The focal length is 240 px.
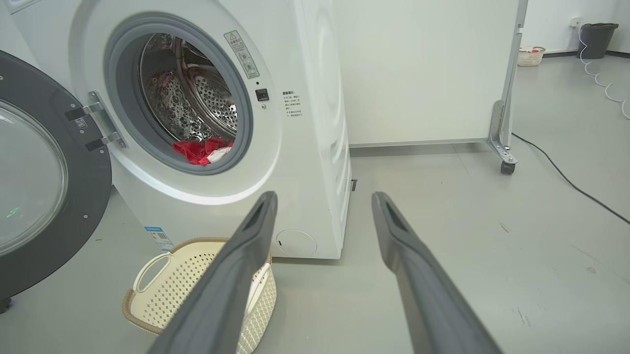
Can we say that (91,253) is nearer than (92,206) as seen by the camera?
No

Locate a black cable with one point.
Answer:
(574,186)

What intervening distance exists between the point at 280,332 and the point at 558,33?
343.0 cm

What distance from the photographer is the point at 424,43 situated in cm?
80.6

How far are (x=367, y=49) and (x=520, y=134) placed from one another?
2.717ft

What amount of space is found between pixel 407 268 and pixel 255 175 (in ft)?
1.608

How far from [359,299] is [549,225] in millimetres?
564

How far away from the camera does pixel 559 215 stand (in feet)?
2.120

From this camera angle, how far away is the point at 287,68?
38.8 centimetres

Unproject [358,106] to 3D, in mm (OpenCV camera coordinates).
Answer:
(190, -349, 971)

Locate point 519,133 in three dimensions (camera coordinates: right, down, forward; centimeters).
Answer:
(95.9, -27.0, 106.7)

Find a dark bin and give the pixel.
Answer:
(598, 39)

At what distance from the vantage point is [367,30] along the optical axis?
819 mm

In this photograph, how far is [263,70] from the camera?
1.345 feet

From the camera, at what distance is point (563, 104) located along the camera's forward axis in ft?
4.061

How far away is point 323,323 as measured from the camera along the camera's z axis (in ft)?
1.718

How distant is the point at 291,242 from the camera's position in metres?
0.620

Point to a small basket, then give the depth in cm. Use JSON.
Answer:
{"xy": [530, 55], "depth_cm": 203.7}

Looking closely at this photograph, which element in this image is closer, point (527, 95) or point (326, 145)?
point (326, 145)

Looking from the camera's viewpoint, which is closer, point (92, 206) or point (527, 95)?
point (92, 206)
